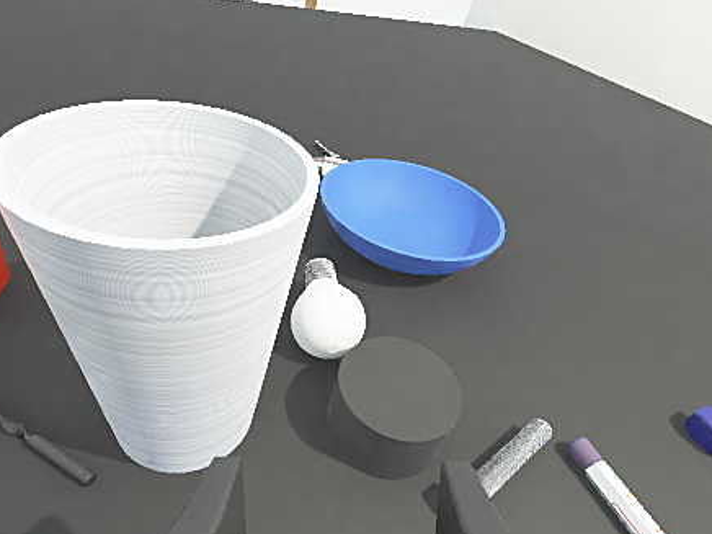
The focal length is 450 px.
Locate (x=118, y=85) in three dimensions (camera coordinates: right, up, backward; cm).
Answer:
(-22.4, 17.1, -42.0)

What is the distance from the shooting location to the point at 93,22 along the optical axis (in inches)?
22.08

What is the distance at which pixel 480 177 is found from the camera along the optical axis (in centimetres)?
42.1

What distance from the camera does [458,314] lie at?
0.852ft

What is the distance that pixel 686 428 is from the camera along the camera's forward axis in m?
0.23

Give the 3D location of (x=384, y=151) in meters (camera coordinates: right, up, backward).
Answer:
(0.026, 0.108, -0.424)

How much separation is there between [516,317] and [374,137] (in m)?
0.25

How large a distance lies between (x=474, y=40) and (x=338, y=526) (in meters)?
1.04

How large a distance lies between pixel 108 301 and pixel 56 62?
466 mm

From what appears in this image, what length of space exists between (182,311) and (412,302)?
17.7cm

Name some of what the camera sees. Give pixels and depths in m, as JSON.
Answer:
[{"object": "bowl", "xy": [410, 216], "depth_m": 0.328}, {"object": "bulb", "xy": [327, 314], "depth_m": 0.192}, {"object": "cup", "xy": [160, 299], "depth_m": 0.093}, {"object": "pencil", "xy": [639, 521], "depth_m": 0.172}, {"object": "cap", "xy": [392, 407], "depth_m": 0.165}, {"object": "bolt", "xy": [513, 456], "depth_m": 0.179}]

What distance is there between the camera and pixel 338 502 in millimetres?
161

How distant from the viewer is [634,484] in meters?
0.20

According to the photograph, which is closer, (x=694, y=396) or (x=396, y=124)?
(x=694, y=396)

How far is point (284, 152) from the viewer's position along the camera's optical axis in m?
0.13

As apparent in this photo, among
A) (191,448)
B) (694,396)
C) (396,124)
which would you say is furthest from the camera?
(396,124)

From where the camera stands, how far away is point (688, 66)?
802 millimetres

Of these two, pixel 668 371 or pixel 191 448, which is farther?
pixel 668 371
